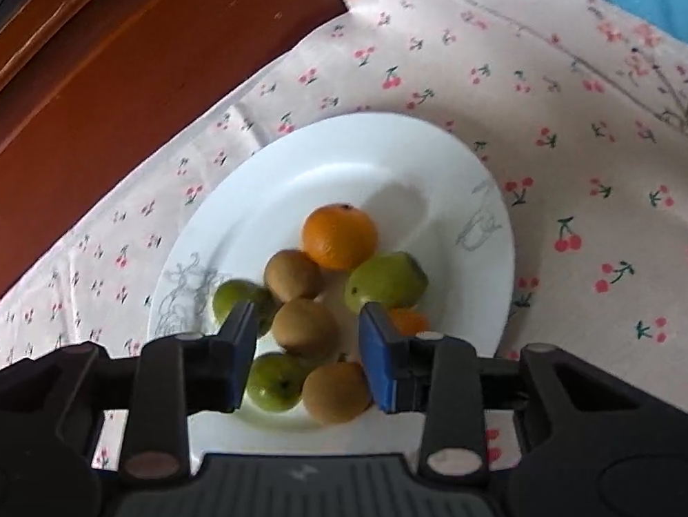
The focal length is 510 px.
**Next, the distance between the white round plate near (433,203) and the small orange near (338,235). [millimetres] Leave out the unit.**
49

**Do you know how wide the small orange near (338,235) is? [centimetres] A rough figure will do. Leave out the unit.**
4

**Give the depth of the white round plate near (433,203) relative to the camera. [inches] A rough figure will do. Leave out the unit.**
9

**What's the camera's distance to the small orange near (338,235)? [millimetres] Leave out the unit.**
231

